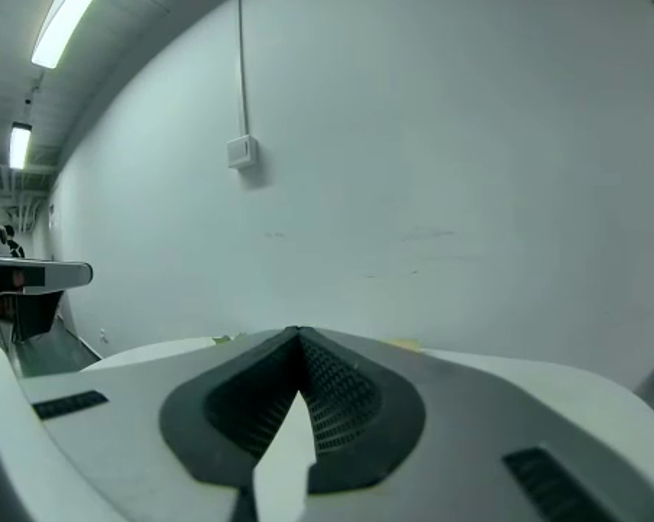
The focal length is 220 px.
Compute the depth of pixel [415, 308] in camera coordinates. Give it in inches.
Approx. 22.0 in
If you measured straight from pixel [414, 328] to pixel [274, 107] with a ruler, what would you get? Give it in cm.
Approx. 76.7 cm
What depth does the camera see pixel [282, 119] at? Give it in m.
Approx. 0.570 m
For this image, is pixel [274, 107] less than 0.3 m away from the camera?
No
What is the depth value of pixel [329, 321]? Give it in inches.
Approx. 25.1 in
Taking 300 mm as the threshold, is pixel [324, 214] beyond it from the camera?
Yes
